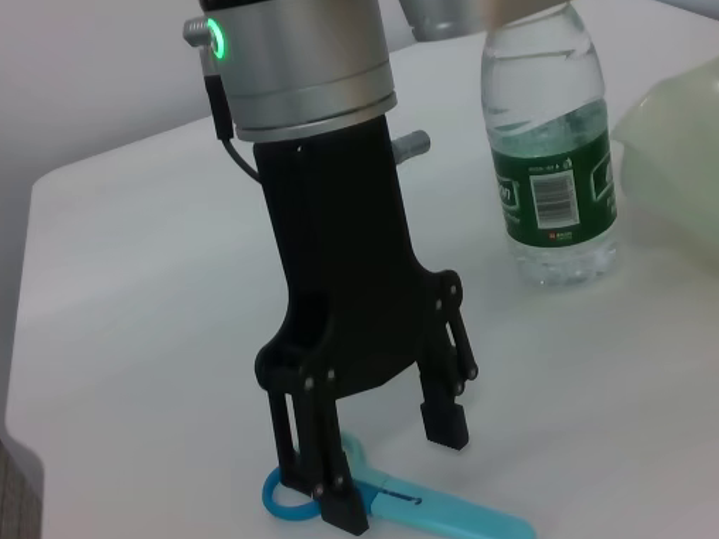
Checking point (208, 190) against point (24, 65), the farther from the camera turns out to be point (24, 65).
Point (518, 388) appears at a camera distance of 406 mm.
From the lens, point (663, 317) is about 422 mm away.
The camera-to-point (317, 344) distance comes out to 303 mm.
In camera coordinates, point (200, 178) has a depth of 715 mm.
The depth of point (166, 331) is 528 mm.
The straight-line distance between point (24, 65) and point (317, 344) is 617 mm.
